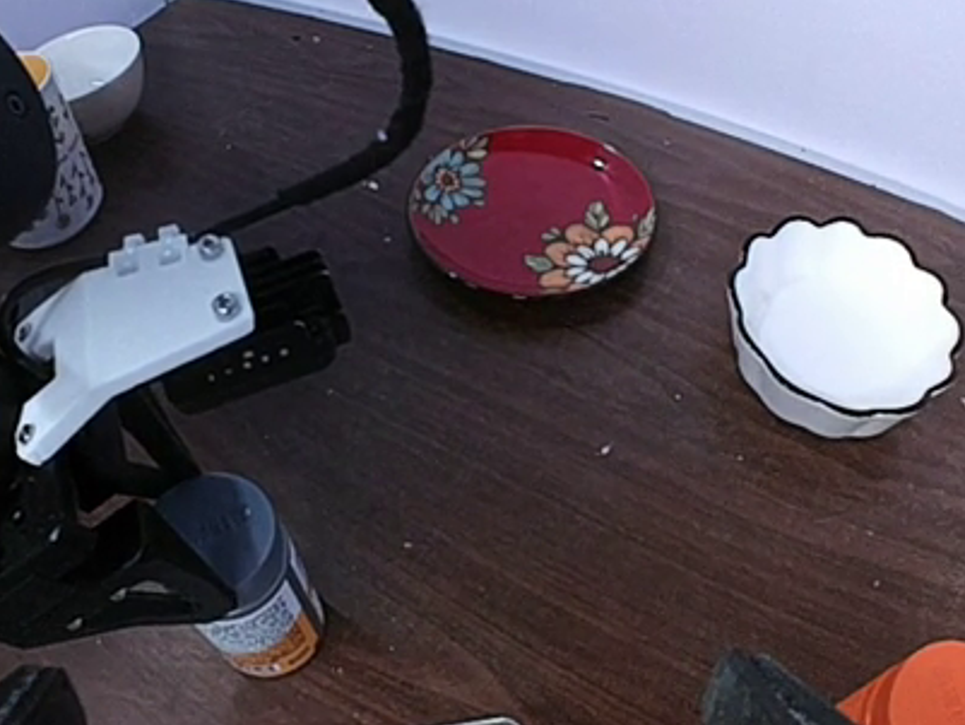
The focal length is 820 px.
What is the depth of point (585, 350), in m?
0.452
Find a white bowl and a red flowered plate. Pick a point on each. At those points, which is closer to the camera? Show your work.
White bowl: pixel (97, 59), depth ≈ 63.9 cm
Red flowered plate: pixel (530, 213), depth ≈ 52.1 cm
Compare the depths: 52.1 < 63.9
Closer: red flowered plate
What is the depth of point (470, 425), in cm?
42.8
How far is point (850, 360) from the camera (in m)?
0.410
